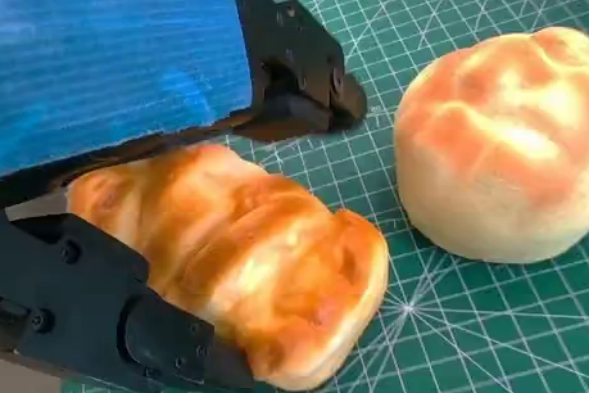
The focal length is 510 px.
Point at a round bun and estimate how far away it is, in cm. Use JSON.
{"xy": [522, 136], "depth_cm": 13.4}
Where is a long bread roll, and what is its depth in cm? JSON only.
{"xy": [240, 266], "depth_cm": 13.0}
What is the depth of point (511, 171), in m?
0.135
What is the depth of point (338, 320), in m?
0.131
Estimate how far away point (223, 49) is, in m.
0.073
